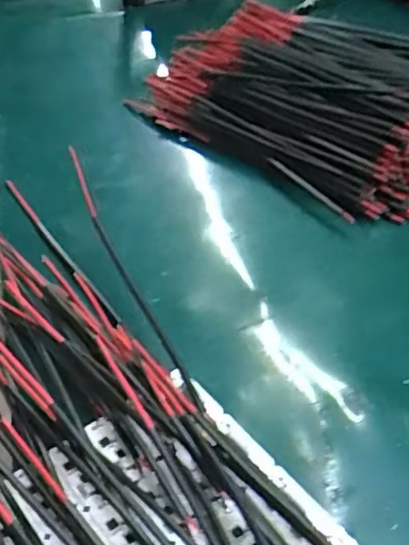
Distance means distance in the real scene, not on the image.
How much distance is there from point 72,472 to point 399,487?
146mm

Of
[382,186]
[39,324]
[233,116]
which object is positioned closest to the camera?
[39,324]

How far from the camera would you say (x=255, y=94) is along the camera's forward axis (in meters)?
0.444

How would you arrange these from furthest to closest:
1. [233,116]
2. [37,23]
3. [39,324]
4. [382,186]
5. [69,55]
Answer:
[37,23], [69,55], [233,116], [382,186], [39,324]

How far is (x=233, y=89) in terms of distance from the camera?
1.478 feet

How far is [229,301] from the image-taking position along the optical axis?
0.348 meters

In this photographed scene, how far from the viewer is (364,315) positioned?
340 millimetres

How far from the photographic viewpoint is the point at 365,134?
0.411 meters

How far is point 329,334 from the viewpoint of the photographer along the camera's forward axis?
0.331 metres

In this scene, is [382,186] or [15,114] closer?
[382,186]

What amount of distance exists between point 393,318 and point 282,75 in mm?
195

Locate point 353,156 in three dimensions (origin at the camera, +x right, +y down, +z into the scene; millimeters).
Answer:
(93, -72, 408)

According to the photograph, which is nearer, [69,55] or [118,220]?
[118,220]

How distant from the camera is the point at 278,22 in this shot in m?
0.487

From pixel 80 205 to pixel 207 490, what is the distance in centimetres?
21.2

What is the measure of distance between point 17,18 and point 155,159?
25.6 centimetres

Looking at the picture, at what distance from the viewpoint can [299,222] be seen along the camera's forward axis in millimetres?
397

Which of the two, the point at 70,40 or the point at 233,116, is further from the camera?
the point at 70,40

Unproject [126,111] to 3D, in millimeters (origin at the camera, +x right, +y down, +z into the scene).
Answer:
(-59, -119, 472)

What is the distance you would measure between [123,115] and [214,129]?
72 mm

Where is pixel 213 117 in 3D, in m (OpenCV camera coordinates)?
(0.006, -0.108, 0.453)

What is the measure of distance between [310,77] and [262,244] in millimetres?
131

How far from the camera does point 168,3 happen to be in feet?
1.981
